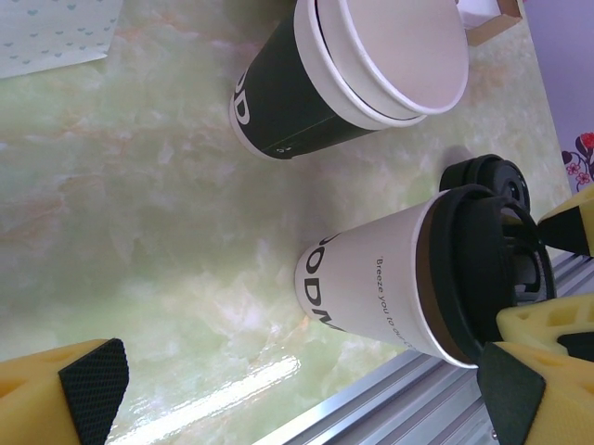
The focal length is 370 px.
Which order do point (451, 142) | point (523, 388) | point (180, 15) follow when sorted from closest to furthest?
point (523, 388)
point (180, 15)
point (451, 142)

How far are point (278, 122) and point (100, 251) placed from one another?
0.385ft

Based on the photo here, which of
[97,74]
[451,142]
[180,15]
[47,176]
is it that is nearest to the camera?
[47,176]

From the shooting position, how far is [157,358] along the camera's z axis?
0.644ft

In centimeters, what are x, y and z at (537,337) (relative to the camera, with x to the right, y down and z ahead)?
(7.9, 3.8, 11.8)

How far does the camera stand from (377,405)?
281mm

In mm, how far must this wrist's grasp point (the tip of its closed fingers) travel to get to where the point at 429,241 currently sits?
89

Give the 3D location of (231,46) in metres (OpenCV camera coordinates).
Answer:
(-0.046, -0.123, 0.255)

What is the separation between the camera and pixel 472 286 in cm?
14.9

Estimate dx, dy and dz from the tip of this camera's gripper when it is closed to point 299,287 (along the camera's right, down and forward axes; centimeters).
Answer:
(0.0, 1.5, 15.2)

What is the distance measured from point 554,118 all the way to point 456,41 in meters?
0.595

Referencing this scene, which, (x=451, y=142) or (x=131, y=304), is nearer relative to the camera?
(x=131, y=304)

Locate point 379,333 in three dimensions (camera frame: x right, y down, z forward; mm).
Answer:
(43, 59, 193)

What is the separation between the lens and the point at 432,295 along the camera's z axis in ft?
0.512

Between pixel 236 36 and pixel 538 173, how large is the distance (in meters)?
0.472

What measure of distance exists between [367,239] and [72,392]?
0.496 ft

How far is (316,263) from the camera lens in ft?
0.767

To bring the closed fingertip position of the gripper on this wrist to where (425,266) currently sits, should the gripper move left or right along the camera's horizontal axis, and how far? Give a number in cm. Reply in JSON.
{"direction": "right", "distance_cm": 5.5}

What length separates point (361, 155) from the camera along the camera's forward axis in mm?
313

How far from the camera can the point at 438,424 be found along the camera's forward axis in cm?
31.5

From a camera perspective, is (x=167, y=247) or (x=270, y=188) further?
(x=270, y=188)

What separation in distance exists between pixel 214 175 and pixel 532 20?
0.703 meters

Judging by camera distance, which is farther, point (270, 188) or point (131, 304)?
point (270, 188)

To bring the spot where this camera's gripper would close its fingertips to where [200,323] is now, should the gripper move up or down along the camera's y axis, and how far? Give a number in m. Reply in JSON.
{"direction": "down", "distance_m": 0.029}

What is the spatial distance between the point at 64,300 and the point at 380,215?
236mm

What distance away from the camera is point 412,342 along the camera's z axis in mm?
172

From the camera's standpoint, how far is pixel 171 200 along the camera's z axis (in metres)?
0.214
